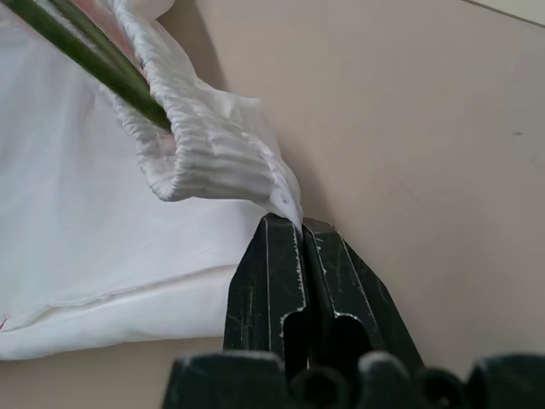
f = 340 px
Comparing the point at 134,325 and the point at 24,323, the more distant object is the point at 24,323.
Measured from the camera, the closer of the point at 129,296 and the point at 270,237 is the point at 270,237.
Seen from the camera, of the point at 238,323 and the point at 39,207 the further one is the point at 39,207.
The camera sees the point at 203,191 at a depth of 3 in.
